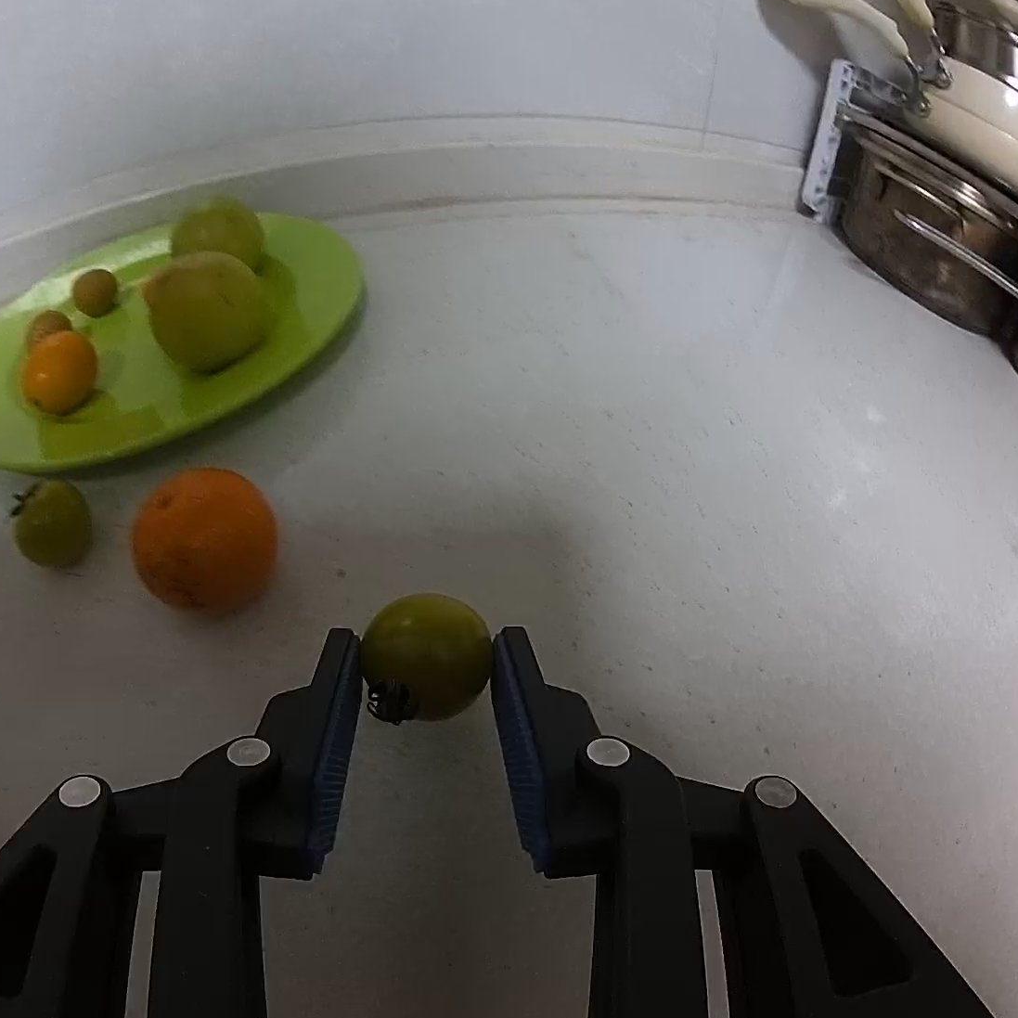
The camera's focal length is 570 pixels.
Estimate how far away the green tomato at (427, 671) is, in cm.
12.0
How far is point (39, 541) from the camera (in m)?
0.15
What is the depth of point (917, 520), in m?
0.18
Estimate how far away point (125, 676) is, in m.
0.14
